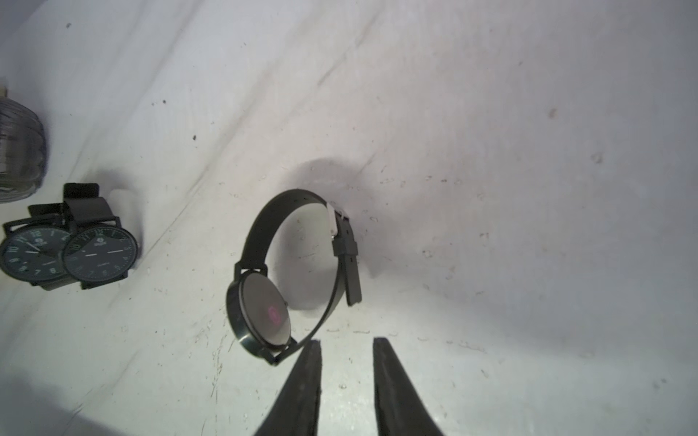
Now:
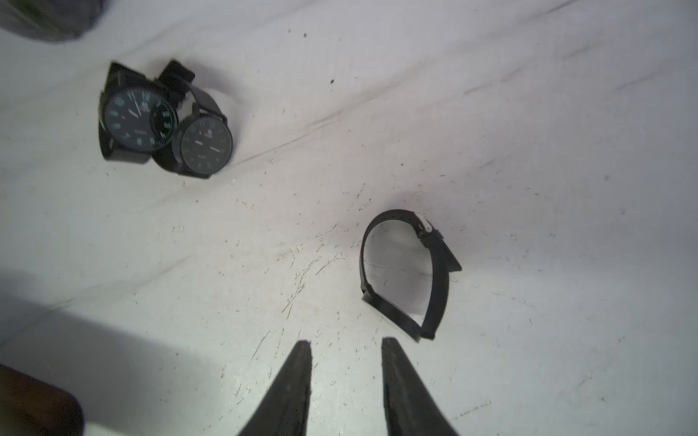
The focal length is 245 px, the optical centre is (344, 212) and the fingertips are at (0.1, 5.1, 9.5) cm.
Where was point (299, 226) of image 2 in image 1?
[204, 302]
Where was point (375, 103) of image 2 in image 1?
[235, 142]
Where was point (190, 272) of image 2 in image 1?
[140, 367]
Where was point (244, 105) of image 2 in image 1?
[139, 194]
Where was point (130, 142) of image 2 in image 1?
[44, 275]
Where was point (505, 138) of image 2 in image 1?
[382, 118]
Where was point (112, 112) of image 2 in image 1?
[11, 260]
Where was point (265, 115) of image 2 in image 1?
[155, 197]
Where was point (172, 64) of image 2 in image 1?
[66, 188]
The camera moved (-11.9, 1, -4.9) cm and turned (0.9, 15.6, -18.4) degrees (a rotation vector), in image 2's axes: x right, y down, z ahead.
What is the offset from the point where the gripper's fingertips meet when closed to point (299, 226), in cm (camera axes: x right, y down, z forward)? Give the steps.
In image 1: (204, 302)
Lens distortion: small
With the camera's turn undone = (204, 302) rotated by (-0.9, -15.6, 18.4) degrees = (65, 256)
Shift in x = 65 - 299 = -234 px
Pixels from centre = 65 - 344 = -279 px
Depth = (focal length · move right - pixels from centre · move ahead) / shift = (245 · (-11.9) - (-279) · (-4.9)) / (-234) = (-2915.5 - 1367.1) / (-234) = -4282.6 / (-234) = 18.3 cm
Right of the camera = (x - centre x) · depth / focal length = (299 - 344) · 18.3 / 245 = -3.4 cm
Down from the camera = (y - centre y) · depth / focal length = (226 - 212) · 18.3 / 245 = 1.0 cm
Offset = (right, down, depth) - fingertips = (-3.4, 1.0, 18.3) - (0.1, 5.1, 9.5) = (-3.5, -4.1, 8.8) cm
Is that point where the fingertips would close? no
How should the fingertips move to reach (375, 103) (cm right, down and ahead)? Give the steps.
In image 1: (235, 142)
Lens distortion: small
With the camera's turn undone = (235, 142) rotated by (-0.9, -15.6, 18.4) degrees = (178, 88)
Shift in x = 178 - 375 = -197 px
Pixels from centre = 178 - 344 = -166 px
Depth = (focal length · move right - pixels from centre · move ahead) / shift = (245 · (-11.9) - (-166) · (-4.9)) / (-197) = (-2915.5 - 813.4) / (-197) = -3728.9 / (-197) = 18.9 cm
Right of the camera ≈ 2.4 cm
Down from the camera ≈ -7.9 cm
Offset = (right, down, depth) - fingertips = (2.4, -7.9, 18.9) - (0.1, 5.1, 9.5) = (2.3, -13.0, 9.4) cm
Is that point where the fingertips would close? no
